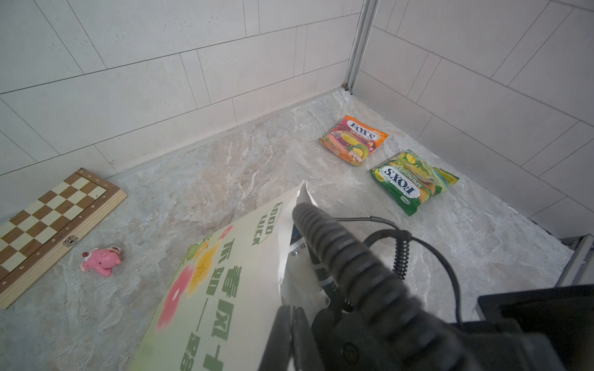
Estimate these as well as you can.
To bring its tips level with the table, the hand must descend 29 cm.
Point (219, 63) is 15 cm above the table.
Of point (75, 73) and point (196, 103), point (75, 73) is higher.
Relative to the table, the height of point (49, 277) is 0 cm.
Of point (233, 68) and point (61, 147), point (233, 68) is higher.
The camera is 39 cm above the table.
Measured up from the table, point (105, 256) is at 3 cm.
